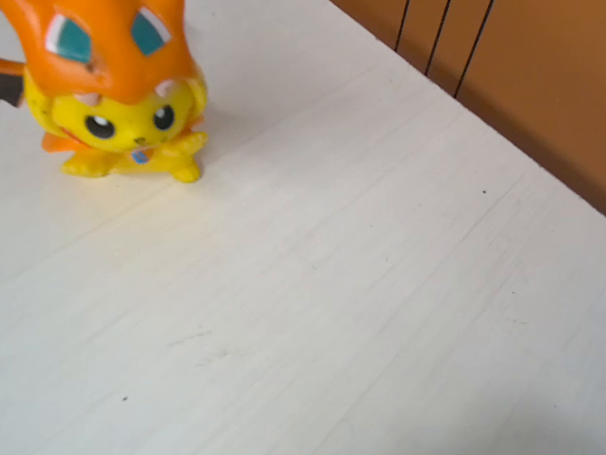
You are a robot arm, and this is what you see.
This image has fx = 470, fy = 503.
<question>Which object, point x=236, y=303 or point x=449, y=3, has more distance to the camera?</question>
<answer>Point x=449, y=3 lies farther out.</answer>
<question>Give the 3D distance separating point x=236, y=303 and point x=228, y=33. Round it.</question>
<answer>roughly 12cm</answer>
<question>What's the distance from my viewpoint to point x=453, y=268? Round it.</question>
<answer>It's roughly 16cm from the lens.</answer>
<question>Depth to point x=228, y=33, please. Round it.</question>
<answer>It's about 22cm away.</answer>
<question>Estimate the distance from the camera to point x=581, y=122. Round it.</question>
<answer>Around 35cm.</answer>
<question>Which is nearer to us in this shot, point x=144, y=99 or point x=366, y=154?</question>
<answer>It looks like point x=144, y=99 is nearer.</answer>
